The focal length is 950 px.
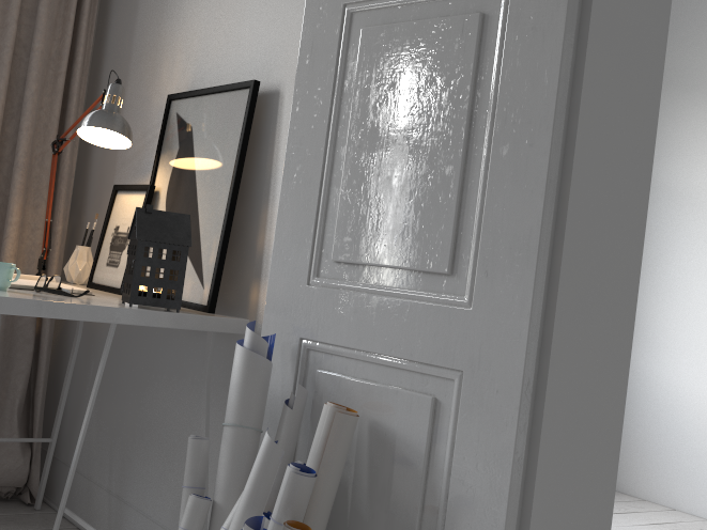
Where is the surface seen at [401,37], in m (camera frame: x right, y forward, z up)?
(0.10, 1.89, 0.45)

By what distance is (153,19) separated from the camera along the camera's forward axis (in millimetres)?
3081

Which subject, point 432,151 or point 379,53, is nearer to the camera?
point 432,151

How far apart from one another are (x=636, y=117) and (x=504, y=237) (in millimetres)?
351

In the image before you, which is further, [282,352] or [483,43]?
[282,352]

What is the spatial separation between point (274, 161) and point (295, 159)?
0.36 meters

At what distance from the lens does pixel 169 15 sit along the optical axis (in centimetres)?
299

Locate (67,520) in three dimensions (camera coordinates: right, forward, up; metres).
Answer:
(-0.94, 3.11, -0.84)

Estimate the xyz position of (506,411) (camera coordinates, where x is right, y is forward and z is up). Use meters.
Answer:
(0.26, 1.65, -0.25)

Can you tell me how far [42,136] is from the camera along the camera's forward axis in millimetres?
3250

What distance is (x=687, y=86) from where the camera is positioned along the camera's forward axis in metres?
5.00

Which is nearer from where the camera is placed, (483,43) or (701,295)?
(483,43)

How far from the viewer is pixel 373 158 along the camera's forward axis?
191 centimetres

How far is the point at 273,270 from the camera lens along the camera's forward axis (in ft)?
6.81

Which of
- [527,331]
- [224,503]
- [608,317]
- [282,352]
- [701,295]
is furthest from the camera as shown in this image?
[701,295]

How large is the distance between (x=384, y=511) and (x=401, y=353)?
297 mm

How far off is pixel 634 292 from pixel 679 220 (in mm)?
3372

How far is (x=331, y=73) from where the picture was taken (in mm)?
2017

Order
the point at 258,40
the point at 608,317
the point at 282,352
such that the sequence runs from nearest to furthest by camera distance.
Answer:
the point at 608,317, the point at 282,352, the point at 258,40

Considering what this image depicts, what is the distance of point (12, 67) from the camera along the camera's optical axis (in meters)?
3.22

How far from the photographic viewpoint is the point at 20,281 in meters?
2.42

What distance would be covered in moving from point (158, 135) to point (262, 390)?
129 cm

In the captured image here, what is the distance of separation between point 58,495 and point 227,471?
159 cm
